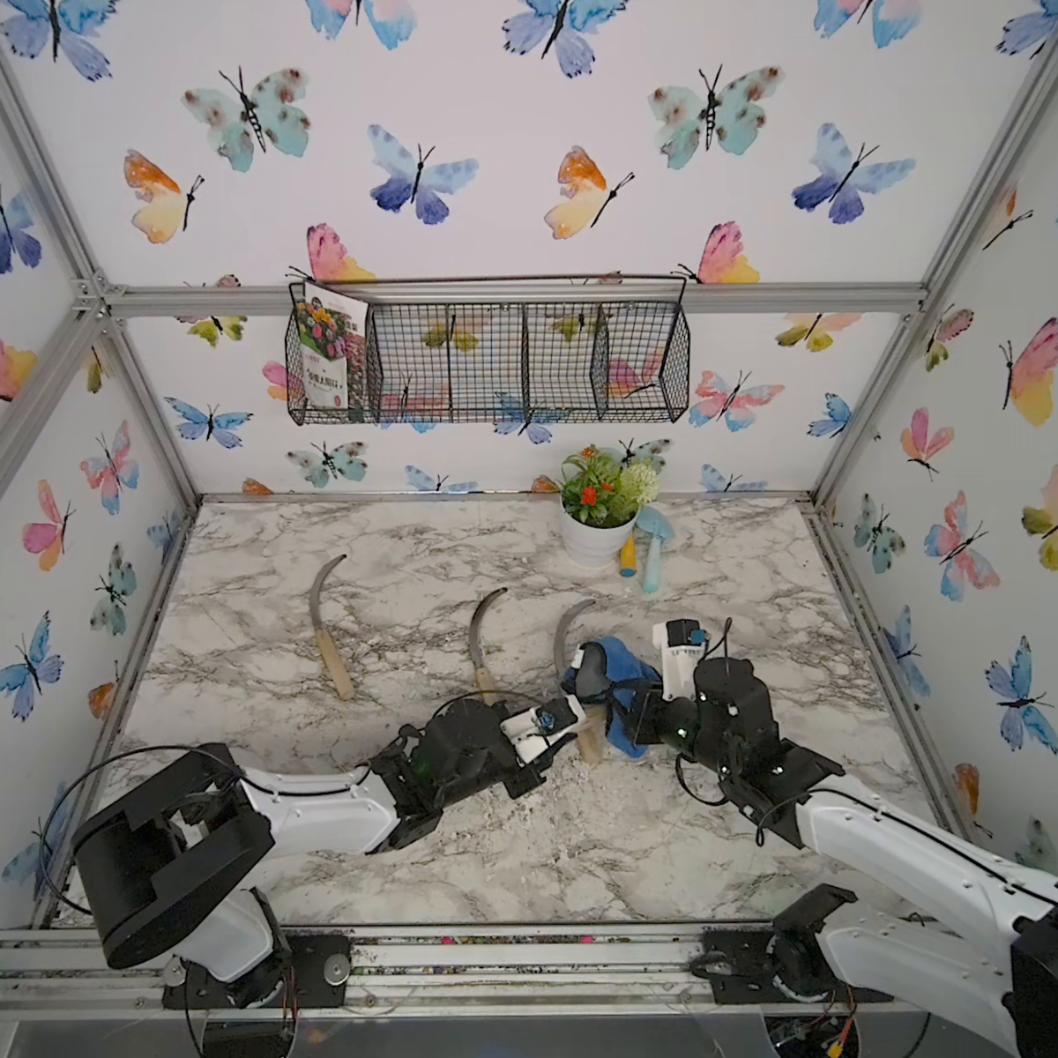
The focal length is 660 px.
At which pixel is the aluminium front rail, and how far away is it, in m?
(42, 971), 0.760 m
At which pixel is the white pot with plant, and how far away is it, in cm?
(601, 501), 102.7 cm
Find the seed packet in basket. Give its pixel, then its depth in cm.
(327, 323), 89.4 cm
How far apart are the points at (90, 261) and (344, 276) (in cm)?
34.3
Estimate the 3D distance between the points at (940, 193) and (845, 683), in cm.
67.3
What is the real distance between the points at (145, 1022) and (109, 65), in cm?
106.8
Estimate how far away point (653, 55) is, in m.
0.76
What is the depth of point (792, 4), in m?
0.72
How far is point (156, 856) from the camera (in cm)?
46.0
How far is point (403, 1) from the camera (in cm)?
71.8
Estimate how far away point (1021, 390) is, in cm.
81.3
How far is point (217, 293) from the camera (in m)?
0.95
